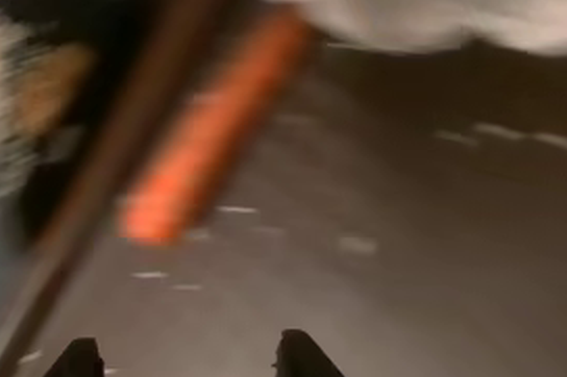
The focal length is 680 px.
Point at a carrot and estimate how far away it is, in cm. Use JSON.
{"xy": [219, 115], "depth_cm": 31.3}
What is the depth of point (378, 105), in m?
0.298
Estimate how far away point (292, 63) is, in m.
0.319
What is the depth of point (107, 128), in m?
0.372
